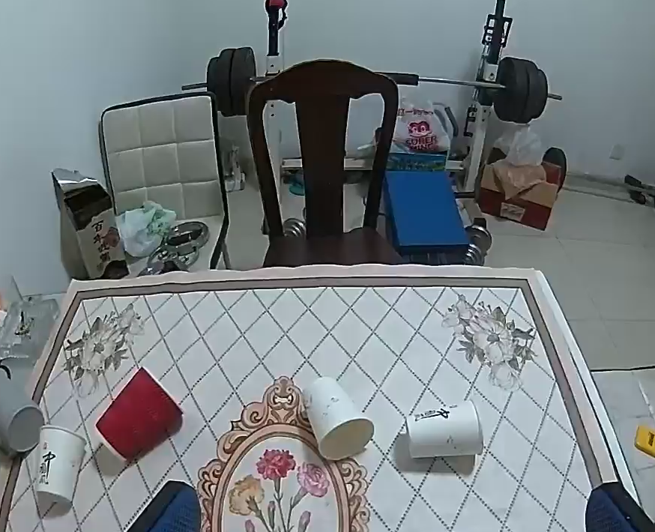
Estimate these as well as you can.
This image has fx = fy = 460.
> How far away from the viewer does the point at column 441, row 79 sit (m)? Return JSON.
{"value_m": 2.09}
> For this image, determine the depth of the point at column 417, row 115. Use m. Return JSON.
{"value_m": 2.16}
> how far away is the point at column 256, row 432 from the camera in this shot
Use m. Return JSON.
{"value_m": 0.60}
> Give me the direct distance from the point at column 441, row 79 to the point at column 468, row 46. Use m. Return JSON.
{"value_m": 0.30}
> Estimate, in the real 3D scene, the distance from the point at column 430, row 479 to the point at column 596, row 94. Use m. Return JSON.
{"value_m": 2.62}
